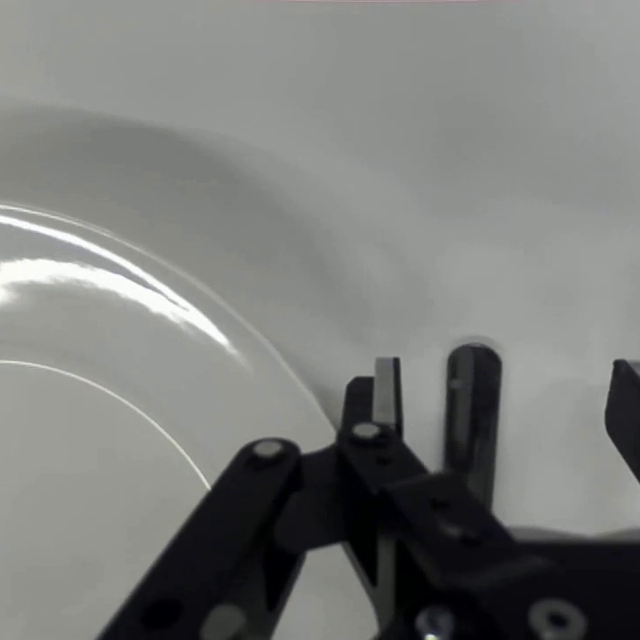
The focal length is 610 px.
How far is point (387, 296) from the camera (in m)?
0.181
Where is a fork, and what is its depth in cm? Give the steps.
Location: (472, 401)
Edge pixels: (444, 424), (497, 426)
Size in the image = sqrt((497 - 444)^2 + (426 - 424)^2) = 53 px
True size: about 1.6 cm
Depth = focal length * true size / size in the image = 610 * 1.6 / 53 = 18.4 cm
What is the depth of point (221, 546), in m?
0.092
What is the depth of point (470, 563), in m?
0.080
